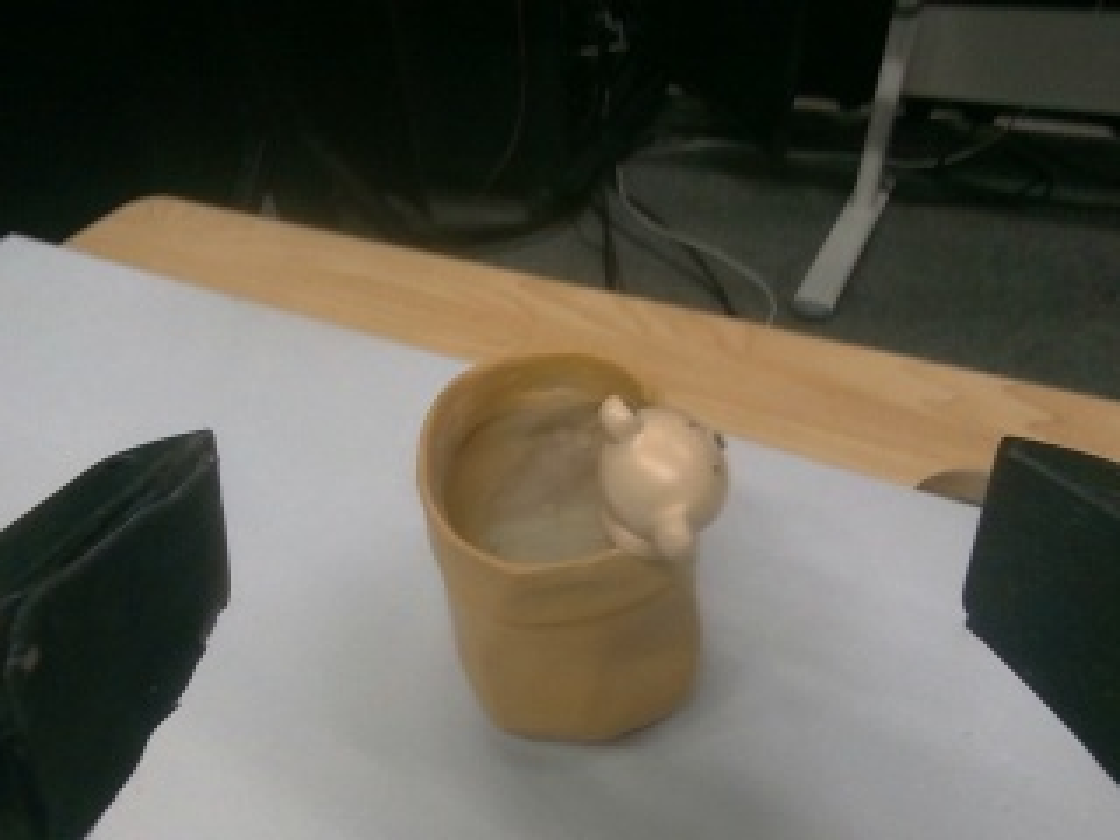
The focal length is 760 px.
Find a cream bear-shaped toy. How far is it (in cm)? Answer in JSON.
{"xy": [663, 470], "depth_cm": 15.4}
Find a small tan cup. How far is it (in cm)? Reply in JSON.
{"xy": [572, 610], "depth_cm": 17.1}
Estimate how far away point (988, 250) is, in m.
1.45
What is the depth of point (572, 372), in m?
0.22
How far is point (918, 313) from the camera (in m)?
1.34
